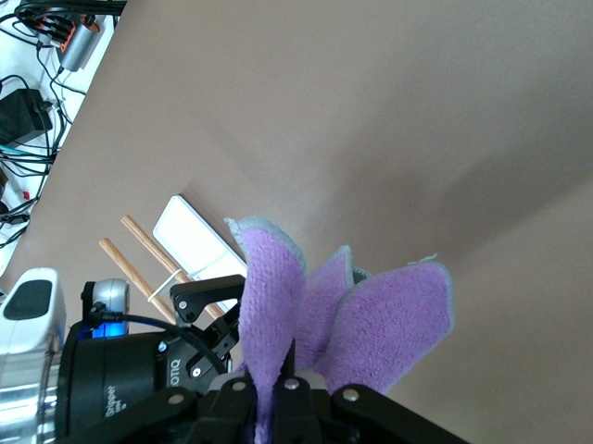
[request] Which of the two, the rack seen at (190, 236) or pixel (432, 56), is further from the camera?
A: pixel (432, 56) B: the rack seen at (190, 236)
[reply] B: the rack seen at (190, 236)
[request] Of pixel (424, 323) and pixel (322, 169), is the latter farther from the camera?
A: No B: Yes
[reply] B: Yes
[request] I'm trying to tell which is farther from the camera, pixel (414, 44) or pixel (98, 385).
A: pixel (414, 44) B: pixel (98, 385)
[reply] A: pixel (414, 44)
[request] I want to know how far pixel (292, 261) is from the camera.
A: 64.7 centimetres B: 14.3 centimetres C: 30.5 centimetres D: 6.8 centimetres
[reply] B: 14.3 centimetres
[request] How far from the camera would you say pixel (554, 315) is?
A: 22.7 centimetres B: 42.1 centimetres
[reply] B: 42.1 centimetres
[request] Say how far pixel (432, 56) is from the rack seen at (190, 236).
A: 22.5 centimetres B: 45.9 centimetres C: 11.1 centimetres
[reply] B: 45.9 centimetres
